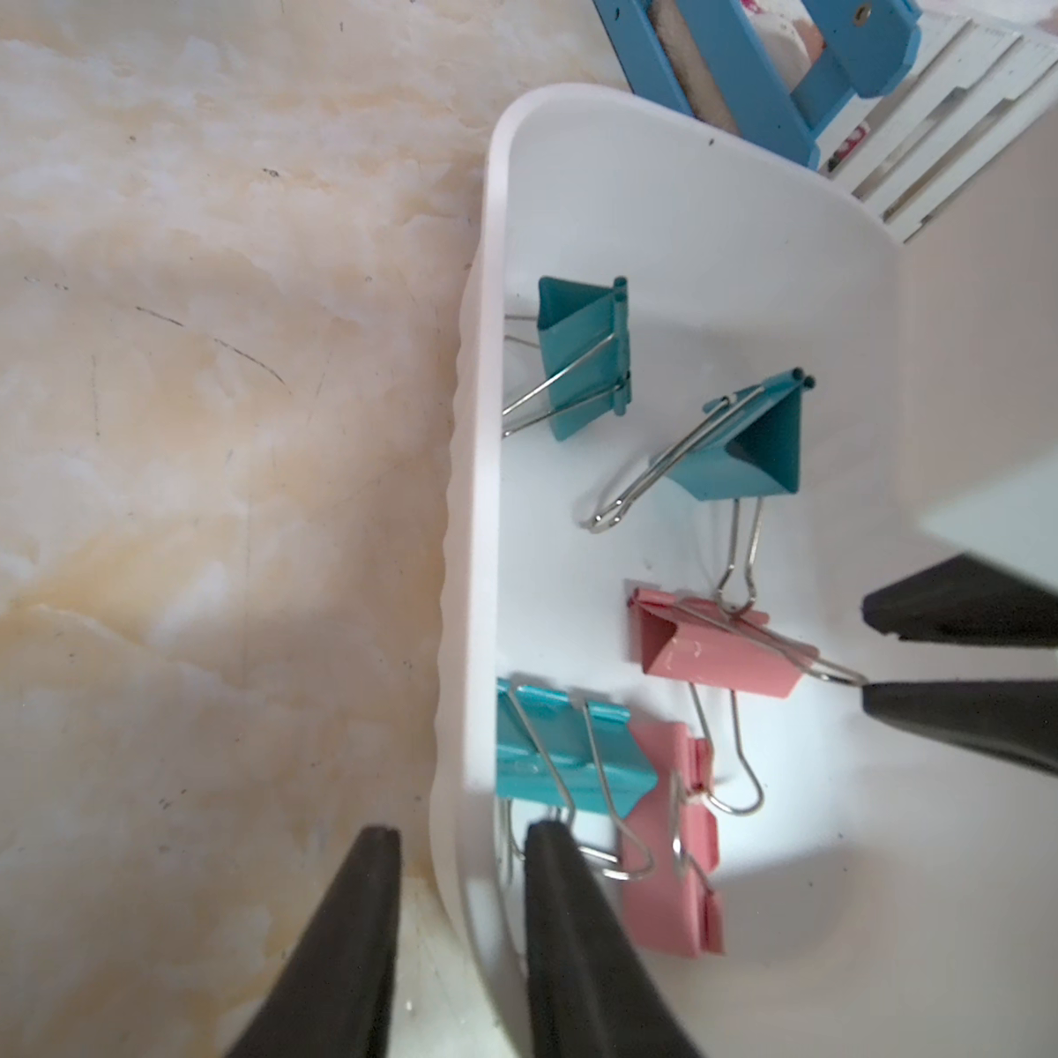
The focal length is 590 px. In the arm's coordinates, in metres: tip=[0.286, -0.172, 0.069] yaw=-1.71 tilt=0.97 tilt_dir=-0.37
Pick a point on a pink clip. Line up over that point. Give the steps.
Pink clip: pixel (690, 651)
Spot straight below the gripper: (450, 857)
Gap right in the picture ~ 0.088 m
Gap up in the picture ~ 0.048 m
Picture right, in the arm's axes = (cos(yaw), sin(yaw)) = (cos(-1.71), sin(-1.71)) = (-0.139, -0.990)
Picture up, in the arm's axes = (-sin(yaw), cos(yaw)) = (0.990, -0.139)
Move = gap right * picture right + gap up * picture up = 0.088 * (-0.139, -0.990) + 0.048 * (0.990, -0.139) = (0.035, -0.094) m
New position = tip + move = (0.286, -0.172) + (0.035, -0.094) = (0.321, -0.266) m
Distance to move = sqrt(0.035**2 + (-0.094)**2) = 0.100 m
Lined up to begin with (within 0.02 m)? 0.100 >= 0.02, so no
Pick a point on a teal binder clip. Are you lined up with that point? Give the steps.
Teal binder clip: pixel (584, 314)
Spot straight below the gripper: (450, 857)
Gap right in the picture ~ 0.042 m
Gap up in the picture ~ 0.125 m
Picture right, in the arm's axes = (cos(yaw), sin(yaw)) = (cos(-1.71), sin(-1.71)) = (-0.139, -0.990)
Picture up, in the arm's axes = (-sin(yaw), cos(yaw)) = (0.990, -0.139)
Move = gap right * picture right + gap up * picture up = 0.042 * (-0.139, -0.990) + 0.125 * (0.990, -0.139) = (0.118, -0.059) m
New position = tip + move = (0.286, -0.172) + (0.118, -0.059) = (0.404, -0.231) m
Distance to move = sqrt(0.118**2 + (-0.059)**2) = 0.132 m
Lined up (within 0.02 m)? 0.132 >= 0.02, so no
